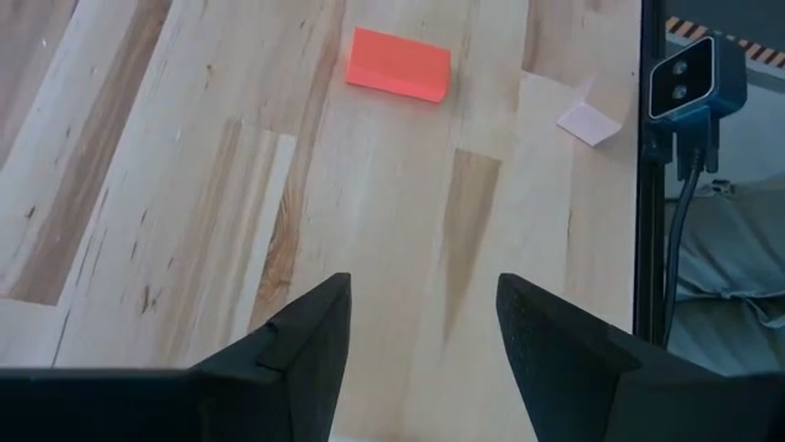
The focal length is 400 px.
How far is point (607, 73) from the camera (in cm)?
28.9
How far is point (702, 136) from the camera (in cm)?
24.8
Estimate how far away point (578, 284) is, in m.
0.25
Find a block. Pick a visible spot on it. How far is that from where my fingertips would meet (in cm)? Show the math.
Where the fingertips would meet: at (431, 294), depth ≈ 11.0 cm
Block: at (399, 65), depth ≈ 23.6 cm
Ahead = object depth − fingertip depth = 23.6 − 11.0 = 12.6 cm
Right of the fingertips ≈ -0.7 cm
Down from the fingertips ≈ -11.3 cm
Straight-line distance = √(ahead² + right² + down²) = √(12.6² + (-0.7)² + (-11.3)²) = 16.9 cm
